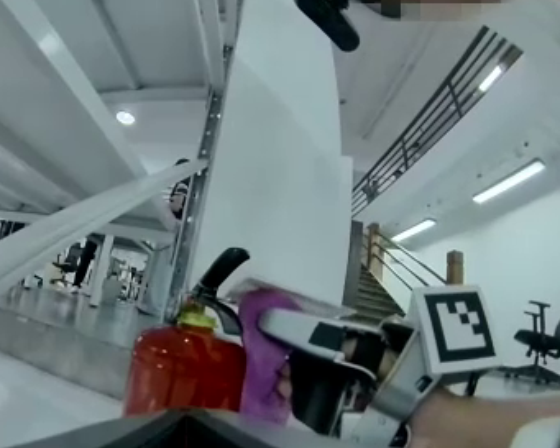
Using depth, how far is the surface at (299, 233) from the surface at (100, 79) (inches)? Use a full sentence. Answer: distance from the surface at (299, 233) to the surface at (100, 79) is roughly 28.1 in
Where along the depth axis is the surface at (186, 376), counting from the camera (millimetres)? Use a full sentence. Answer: In this image, the depth of the surface at (186, 376) is roughly 178 mm.
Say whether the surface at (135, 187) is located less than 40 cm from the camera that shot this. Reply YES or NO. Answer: YES
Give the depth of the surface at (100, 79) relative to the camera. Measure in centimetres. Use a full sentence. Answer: In camera coordinates, the surface at (100, 79) has a depth of 58.1 cm.
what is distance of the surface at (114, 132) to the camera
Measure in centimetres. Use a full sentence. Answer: The surface at (114, 132) lies at roughly 22.1 cm from the camera.
